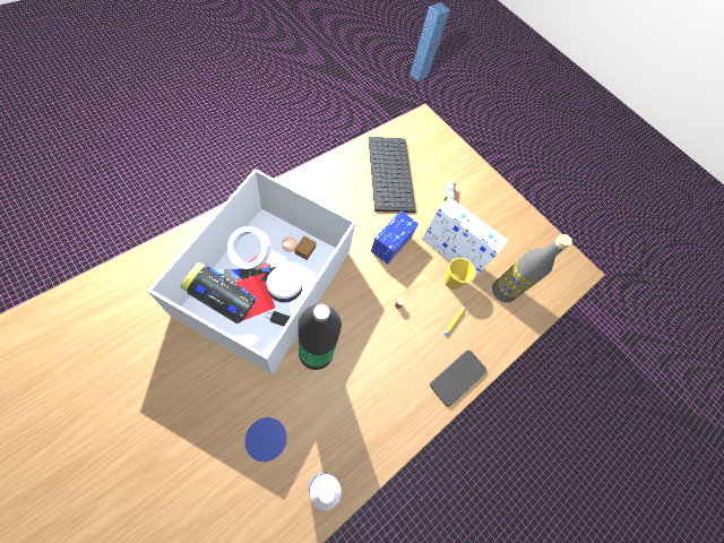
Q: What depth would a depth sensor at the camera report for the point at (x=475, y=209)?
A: 127.0 cm.
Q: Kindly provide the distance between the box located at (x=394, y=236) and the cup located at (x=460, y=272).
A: 22.6 cm.
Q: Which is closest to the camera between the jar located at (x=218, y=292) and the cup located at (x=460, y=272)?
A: The jar.
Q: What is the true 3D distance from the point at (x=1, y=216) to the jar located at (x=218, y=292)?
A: 179.9 cm.
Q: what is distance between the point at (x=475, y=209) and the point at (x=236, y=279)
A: 78.2 cm.
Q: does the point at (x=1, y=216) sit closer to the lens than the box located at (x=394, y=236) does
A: No.
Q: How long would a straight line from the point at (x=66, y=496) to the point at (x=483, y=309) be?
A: 106.8 cm.
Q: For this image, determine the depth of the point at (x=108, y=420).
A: 86.6 cm.
